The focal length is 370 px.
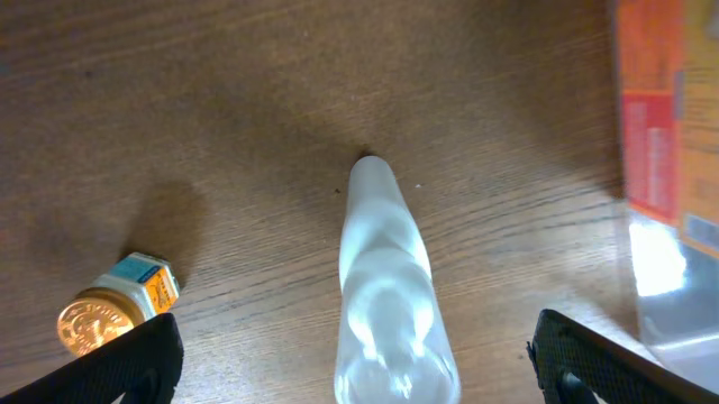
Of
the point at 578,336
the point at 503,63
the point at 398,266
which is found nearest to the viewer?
the point at 578,336

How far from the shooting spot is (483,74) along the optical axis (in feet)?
0.65

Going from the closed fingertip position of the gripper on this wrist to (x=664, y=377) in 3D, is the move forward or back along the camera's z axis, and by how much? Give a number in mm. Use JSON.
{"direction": "back", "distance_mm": 32}

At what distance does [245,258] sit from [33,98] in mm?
153

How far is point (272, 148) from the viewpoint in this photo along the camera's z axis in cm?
21.4

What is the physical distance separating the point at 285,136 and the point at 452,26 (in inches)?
4.27

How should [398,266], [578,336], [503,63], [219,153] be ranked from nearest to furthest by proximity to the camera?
[578,336], [398,266], [503,63], [219,153]

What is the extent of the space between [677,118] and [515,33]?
85 mm

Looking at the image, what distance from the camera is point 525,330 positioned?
0.805 ft

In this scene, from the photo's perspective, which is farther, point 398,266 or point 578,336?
point 398,266

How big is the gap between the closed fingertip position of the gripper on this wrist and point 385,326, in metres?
0.008

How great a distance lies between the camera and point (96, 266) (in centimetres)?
23.7

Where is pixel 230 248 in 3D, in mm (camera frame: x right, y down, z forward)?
(-82, 29, 230)

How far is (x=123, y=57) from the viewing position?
0.664 ft

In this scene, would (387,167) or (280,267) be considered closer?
(387,167)

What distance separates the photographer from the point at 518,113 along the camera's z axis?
0.20m

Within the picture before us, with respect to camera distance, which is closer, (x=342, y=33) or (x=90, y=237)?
(x=342, y=33)

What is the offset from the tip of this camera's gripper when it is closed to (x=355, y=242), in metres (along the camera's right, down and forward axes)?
(-0.001, -0.020, 0.027)

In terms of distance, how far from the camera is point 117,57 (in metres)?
0.20

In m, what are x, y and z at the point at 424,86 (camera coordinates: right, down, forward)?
(0.035, -0.064, 0.200)

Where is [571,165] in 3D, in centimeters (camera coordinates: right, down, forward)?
(12.3, -2.2, 21.2)

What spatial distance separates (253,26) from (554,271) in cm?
23.2

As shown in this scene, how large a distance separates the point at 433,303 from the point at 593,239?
0.17 metres

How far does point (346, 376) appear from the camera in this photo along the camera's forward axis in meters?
0.09

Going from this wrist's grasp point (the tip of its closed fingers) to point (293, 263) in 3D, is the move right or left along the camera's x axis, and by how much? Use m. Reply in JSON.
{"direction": "left", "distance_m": 0.042}

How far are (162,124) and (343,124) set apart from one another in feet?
0.35

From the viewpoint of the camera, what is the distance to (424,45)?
0.20 m
